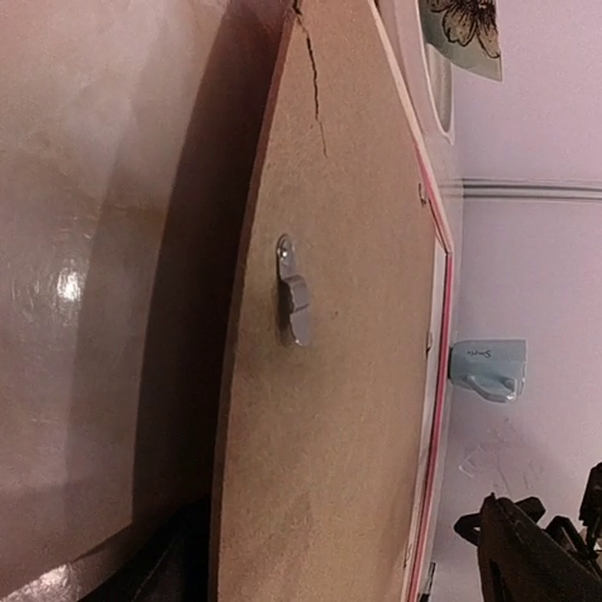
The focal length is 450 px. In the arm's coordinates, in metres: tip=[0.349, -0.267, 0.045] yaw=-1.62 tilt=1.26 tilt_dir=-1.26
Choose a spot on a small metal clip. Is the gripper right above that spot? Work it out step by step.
Small metal clip: at (295, 297)
Where the gripper would land: (270, 511)
Gap right in the image ≈ 0.017 m
Gap up in the image ≈ 0.051 m
Image right, in the arm's axes = (cos(yaw), sin(yaw)) = (cos(-1.62), sin(-1.62)) = (-0.049, -0.999)
Image up, in the arm's axes = (-sin(yaw), cos(yaw)) = (0.999, -0.049)
Move = gap right × image right + gap up × image up = 0.017 × (-0.049, -0.999) + 0.051 × (0.999, -0.049) = (0.050, -0.019) m
Target = tip + move = (0.349, -0.267) + (0.050, -0.019) = (0.399, -0.286) m
Distance to move = √(0.050² + (-0.019)²) = 0.053 m
Lined up (within 0.02 m)? 0.053 ≥ 0.02, so no
